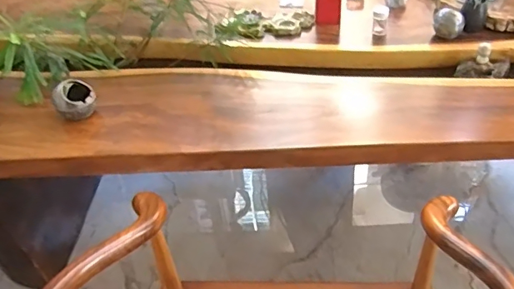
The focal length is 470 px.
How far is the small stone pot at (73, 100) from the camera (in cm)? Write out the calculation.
Endpoints: (51, 98), (96, 98)
True size ≈ 10.5 cm
Size in the image = 96 - 51 = 45 px
Distance = focal length × true size / size in the image = 470 × 10.5 / 45 = 109.7 cm
